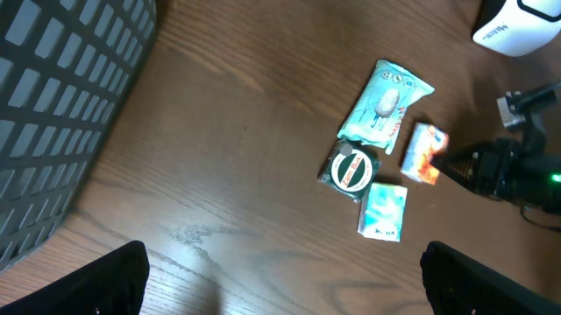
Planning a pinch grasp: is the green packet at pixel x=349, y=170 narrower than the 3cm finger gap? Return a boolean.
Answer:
False
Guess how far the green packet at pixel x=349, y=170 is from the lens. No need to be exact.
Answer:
38cm
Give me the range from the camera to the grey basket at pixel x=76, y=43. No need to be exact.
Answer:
21cm
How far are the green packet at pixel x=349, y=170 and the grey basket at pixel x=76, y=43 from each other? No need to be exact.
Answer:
31cm
